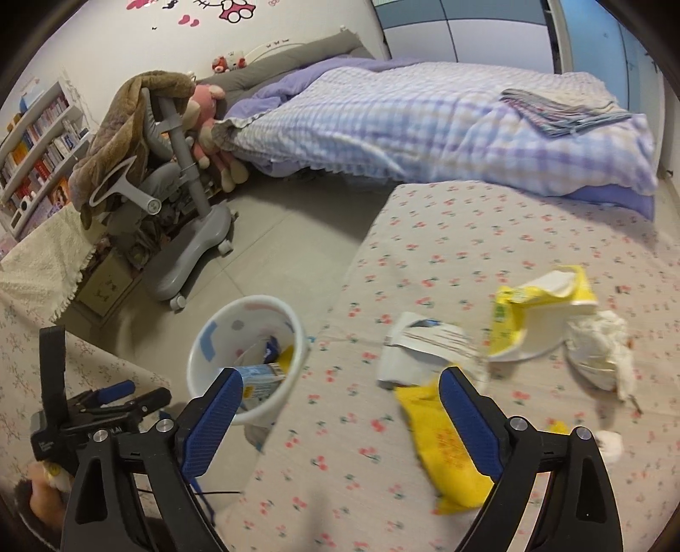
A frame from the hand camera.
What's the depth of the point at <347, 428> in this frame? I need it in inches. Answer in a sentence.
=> In this image, the depth of the point at <347, 428> is roughly 8.4 in.
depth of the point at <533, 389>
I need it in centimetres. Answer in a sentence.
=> Along the camera's viewing axis, the point at <533, 389> is 17.5 cm out.
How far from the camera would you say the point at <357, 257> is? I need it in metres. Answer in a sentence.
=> The distance from the camera to the point at <357, 257> is 0.355 m.
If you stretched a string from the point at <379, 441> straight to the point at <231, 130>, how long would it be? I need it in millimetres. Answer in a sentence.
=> A string stretched from the point at <379, 441> to the point at <231, 130> would measure 1463 mm.
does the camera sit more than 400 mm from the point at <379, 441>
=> no
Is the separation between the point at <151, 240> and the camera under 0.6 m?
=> no
